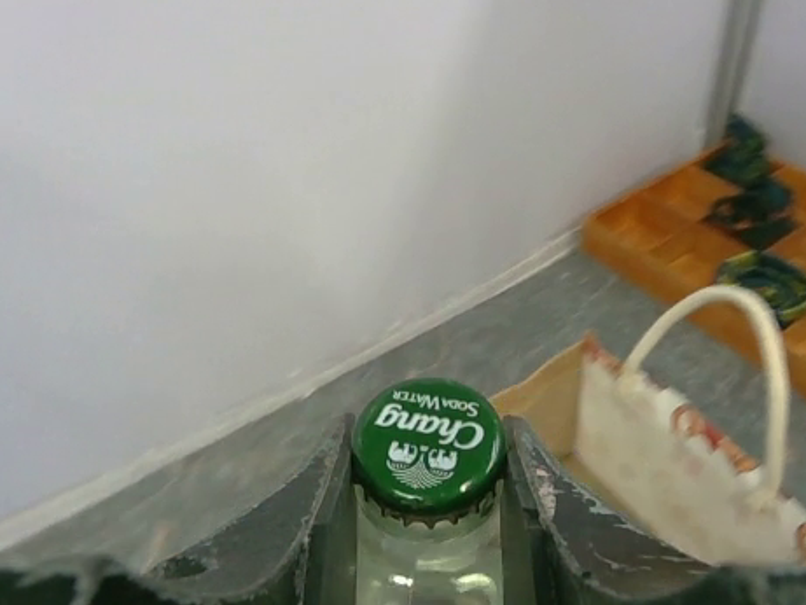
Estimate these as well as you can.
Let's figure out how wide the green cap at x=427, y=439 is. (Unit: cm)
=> 2.6
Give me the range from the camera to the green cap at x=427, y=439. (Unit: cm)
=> 11.8
